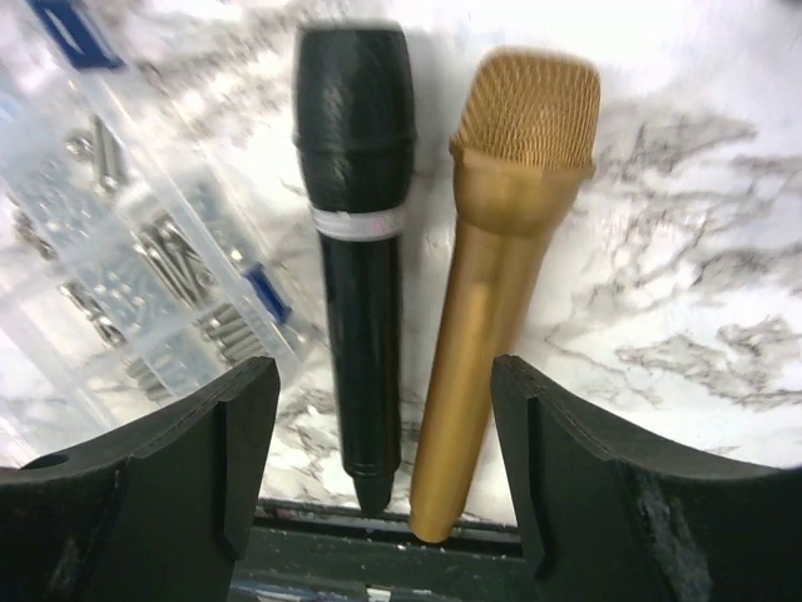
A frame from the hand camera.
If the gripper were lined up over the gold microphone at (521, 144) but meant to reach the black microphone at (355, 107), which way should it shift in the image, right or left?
Left.
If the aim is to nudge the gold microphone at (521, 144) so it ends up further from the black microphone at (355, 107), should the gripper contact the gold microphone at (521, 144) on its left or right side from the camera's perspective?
Left.
